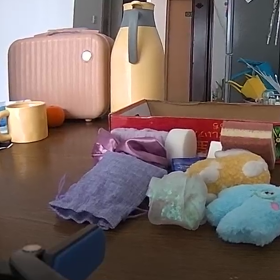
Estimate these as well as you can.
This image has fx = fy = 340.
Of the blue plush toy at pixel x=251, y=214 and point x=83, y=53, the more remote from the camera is point x=83, y=53.
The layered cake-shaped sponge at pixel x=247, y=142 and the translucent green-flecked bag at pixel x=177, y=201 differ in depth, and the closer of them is the translucent green-flecked bag.
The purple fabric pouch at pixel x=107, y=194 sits 37.4 centimetres from the camera.
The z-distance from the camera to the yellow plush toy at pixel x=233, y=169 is 37.3 centimetres.
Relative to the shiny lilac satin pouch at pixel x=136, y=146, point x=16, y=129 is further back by 22.8 centimetres.
